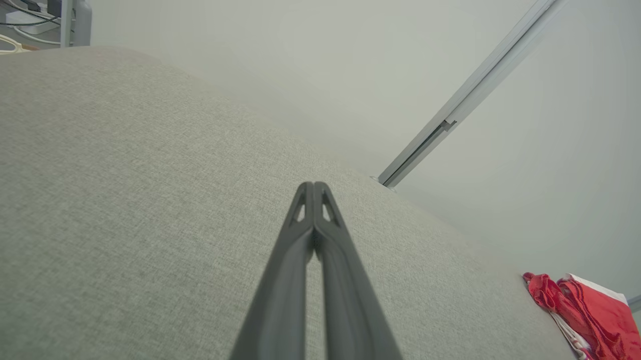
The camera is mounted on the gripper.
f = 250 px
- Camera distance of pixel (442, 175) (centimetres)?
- 75.7 centimetres from the camera.
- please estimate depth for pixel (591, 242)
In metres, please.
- Its depth is about 0.794 metres.
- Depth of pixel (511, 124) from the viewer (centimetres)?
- Its depth is about 64.7 centimetres.
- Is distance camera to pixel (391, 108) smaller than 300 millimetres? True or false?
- false
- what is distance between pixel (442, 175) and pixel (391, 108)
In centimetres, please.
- 27.3 centimetres or so.
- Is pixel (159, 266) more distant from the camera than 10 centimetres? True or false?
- true
